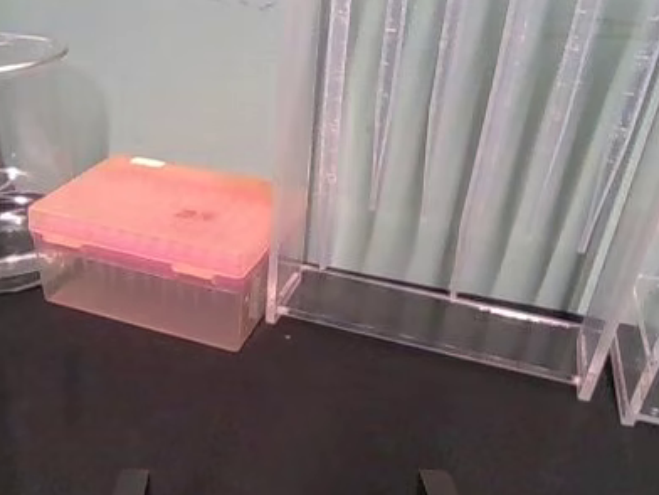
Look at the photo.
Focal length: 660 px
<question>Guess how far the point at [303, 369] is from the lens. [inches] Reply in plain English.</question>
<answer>Its depth is about 12.0 in.</answer>
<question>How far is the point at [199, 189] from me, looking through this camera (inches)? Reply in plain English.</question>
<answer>It's 13.6 in away.</answer>
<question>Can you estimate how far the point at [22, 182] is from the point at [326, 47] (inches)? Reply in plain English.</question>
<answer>My estimate is 6.5 in.</answer>
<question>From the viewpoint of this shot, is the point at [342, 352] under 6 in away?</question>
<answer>no</answer>
